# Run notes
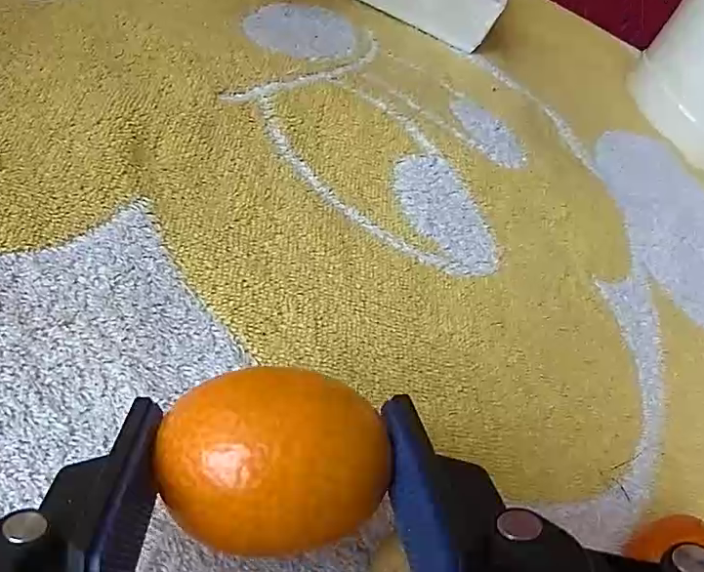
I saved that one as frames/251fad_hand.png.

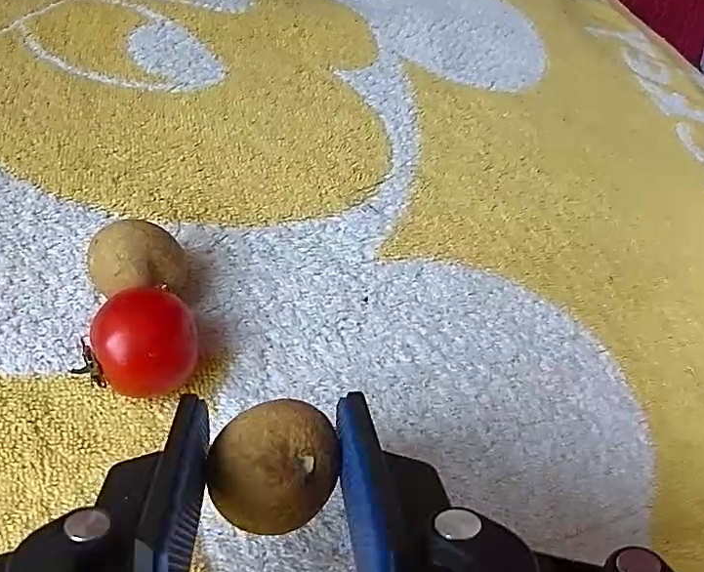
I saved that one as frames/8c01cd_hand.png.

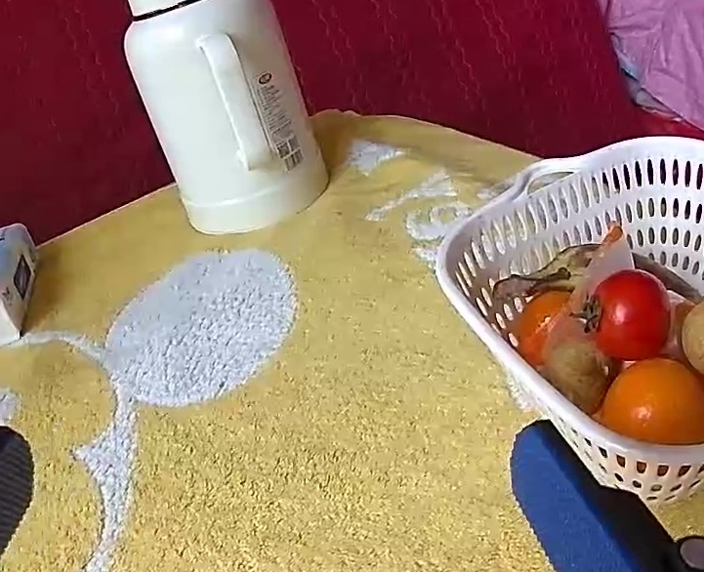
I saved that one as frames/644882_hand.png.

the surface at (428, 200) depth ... 17.0 in
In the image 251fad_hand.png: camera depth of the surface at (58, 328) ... 5.6 in
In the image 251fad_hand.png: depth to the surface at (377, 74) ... 10.4 in
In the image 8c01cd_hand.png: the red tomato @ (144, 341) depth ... 5.6 in
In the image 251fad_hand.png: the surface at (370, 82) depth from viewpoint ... 10.1 in
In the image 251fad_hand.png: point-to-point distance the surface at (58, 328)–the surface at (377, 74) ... 7.4 in
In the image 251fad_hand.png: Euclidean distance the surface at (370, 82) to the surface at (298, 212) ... 3.6 in
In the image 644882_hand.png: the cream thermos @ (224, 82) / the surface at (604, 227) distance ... 9.9 in
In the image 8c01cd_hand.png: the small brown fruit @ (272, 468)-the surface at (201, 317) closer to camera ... the small brown fruit @ (272, 468)
